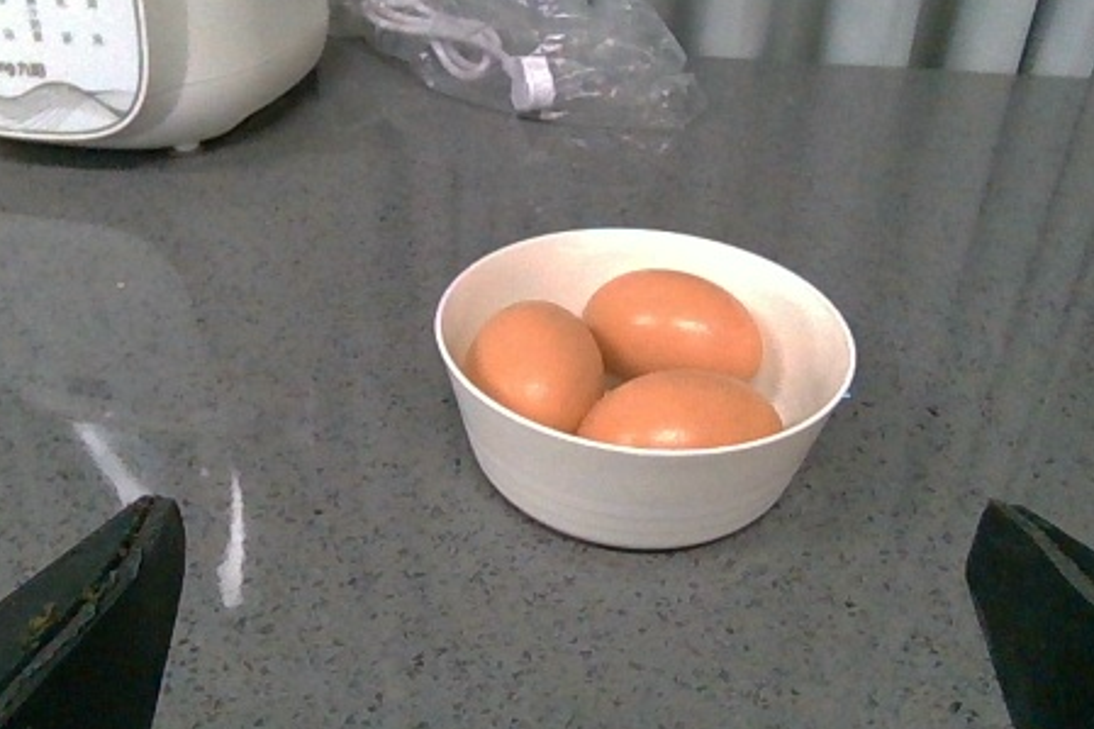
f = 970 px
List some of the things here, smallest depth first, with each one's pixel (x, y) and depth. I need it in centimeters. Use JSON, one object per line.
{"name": "white bowl", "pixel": [610, 496], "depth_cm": 24.1}
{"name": "brown egg", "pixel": [688, 408], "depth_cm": 24.6}
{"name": "brown egg", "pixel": [537, 359], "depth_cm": 27.0}
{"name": "brown egg", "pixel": [646, 320], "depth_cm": 29.5}

